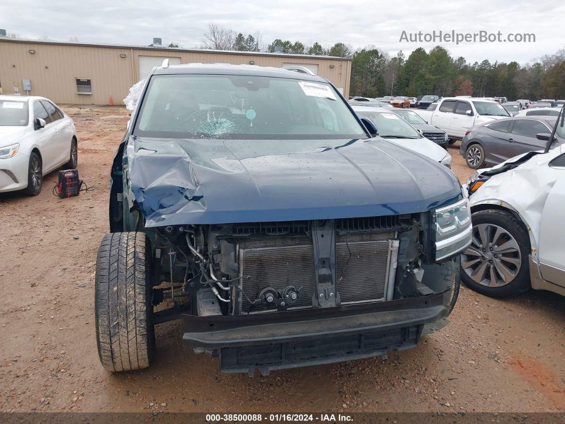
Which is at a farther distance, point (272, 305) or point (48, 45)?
point (48, 45)

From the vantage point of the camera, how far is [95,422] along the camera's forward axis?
2.36m

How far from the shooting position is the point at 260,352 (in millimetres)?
2211

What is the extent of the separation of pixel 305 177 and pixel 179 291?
1.03 metres

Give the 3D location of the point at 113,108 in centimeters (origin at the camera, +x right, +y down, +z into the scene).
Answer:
(-1124, -693, 2802)

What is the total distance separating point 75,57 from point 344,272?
31314mm

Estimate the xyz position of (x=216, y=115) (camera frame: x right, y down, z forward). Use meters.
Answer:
(-0.54, -0.79, 3.44)

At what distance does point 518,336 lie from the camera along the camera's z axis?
11.1ft

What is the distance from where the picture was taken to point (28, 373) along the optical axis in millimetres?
2734

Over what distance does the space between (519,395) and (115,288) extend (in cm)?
260

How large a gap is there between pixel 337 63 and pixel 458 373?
1288 inches

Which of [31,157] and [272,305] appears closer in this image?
[272,305]

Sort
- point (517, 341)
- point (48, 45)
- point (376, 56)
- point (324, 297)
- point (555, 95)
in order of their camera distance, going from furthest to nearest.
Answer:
point (376, 56), point (555, 95), point (48, 45), point (517, 341), point (324, 297)

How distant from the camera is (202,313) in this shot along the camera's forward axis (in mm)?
2227

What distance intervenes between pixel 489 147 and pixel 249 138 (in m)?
10.1

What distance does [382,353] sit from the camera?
7.76 feet

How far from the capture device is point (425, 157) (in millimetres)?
3029

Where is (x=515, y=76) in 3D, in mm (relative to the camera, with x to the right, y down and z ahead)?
(39467, -23054, 71312)

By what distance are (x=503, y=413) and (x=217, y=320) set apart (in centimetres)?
186

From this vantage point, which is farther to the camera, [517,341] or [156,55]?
[156,55]

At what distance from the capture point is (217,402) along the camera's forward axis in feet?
8.34

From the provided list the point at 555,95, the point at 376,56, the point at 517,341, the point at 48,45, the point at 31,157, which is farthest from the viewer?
the point at 376,56

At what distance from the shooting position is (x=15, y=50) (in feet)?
89.7
